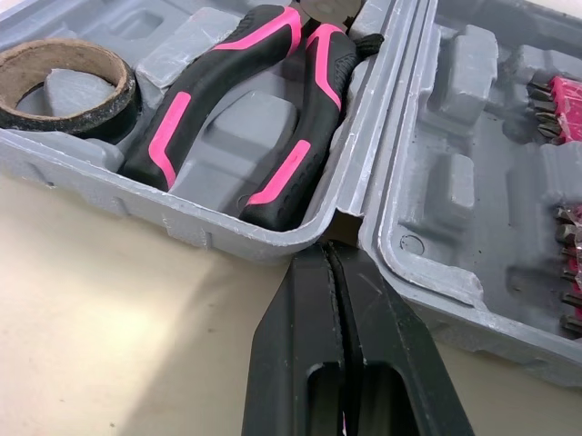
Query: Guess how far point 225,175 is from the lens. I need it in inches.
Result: ~4.3 inches
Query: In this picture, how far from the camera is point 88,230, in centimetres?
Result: ~10.0 centimetres
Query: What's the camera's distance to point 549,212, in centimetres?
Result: ~12.0 centimetres
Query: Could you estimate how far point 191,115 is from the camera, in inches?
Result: ~4.1 inches
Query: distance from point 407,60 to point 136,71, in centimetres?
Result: ~9.7 centimetres
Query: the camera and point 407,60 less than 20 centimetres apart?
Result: Yes
